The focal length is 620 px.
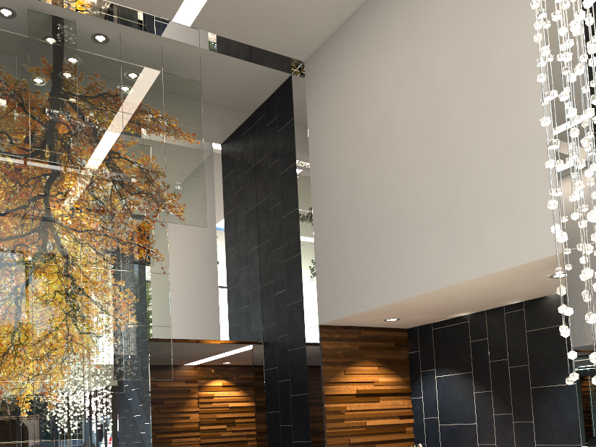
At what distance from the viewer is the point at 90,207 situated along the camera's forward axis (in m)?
6.55

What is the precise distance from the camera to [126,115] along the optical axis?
7074 millimetres

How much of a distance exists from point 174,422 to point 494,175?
7.14m

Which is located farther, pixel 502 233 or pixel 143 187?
pixel 143 187

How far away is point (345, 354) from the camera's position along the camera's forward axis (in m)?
7.05

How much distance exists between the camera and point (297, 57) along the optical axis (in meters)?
7.92

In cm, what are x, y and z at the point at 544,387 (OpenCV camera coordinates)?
(239, 155, 580)

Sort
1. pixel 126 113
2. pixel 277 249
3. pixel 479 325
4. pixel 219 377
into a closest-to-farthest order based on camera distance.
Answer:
pixel 479 325
pixel 126 113
pixel 277 249
pixel 219 377

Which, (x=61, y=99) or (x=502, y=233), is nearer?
(x=502, y=233)

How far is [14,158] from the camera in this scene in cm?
632

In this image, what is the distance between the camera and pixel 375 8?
686 centimetres

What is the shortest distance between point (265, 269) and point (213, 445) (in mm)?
3910

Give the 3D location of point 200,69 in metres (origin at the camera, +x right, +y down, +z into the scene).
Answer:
(-1.15, -1.76, 8.07)

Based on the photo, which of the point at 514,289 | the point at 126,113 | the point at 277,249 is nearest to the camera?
the point at 514,289

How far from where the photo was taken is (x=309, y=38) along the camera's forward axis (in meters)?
7.58

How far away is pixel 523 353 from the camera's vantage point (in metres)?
6.09

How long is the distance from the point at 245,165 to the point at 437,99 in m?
3.54

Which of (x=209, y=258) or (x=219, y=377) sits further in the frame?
(x=219, y=377)

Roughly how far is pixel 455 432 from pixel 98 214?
4.49 meters

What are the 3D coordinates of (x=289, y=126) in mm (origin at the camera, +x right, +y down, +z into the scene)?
(-103, -1147, 8146)

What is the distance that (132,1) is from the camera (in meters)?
6.89

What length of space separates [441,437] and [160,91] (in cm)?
498

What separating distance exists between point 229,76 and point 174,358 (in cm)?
411
